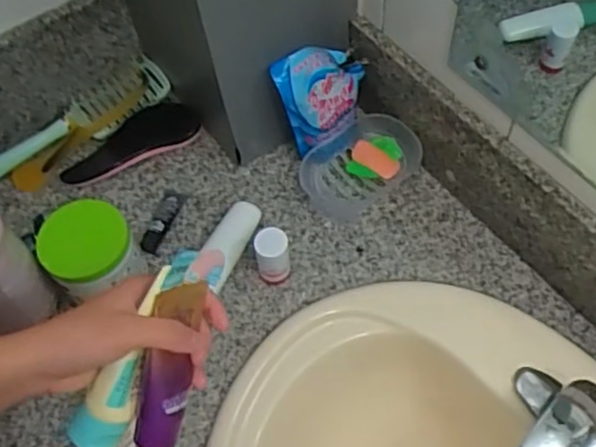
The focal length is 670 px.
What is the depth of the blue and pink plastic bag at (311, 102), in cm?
78.2
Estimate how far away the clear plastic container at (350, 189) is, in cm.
82.2
